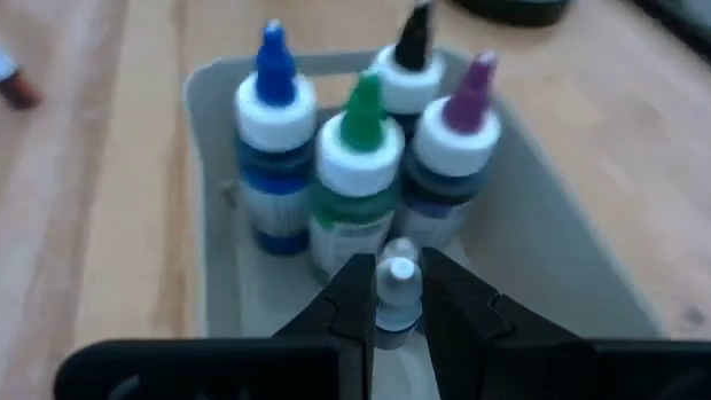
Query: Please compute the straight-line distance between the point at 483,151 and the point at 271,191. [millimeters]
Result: Straight line: 80mm.
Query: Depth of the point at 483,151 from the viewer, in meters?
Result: Roughly 0.124m.
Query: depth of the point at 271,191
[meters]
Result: It's 0.146m away.
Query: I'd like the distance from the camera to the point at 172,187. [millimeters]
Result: It's 221mm away.
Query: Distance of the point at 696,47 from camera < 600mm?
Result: yes
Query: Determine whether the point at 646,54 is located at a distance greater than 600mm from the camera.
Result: no
